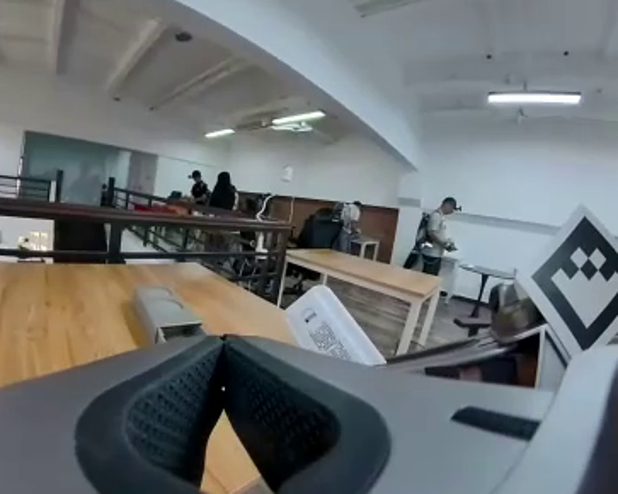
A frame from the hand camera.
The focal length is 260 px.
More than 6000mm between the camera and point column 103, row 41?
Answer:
No.
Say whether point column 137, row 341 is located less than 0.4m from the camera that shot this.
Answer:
No.
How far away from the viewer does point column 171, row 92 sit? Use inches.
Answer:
Point column 171, row 92 sits about 187.8in away.
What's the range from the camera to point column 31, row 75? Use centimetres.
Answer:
About 263.2cm.
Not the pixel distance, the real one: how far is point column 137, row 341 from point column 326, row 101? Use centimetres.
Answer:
Roughly 252.9cm.
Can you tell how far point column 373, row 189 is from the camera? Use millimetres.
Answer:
Close to 5461mm.
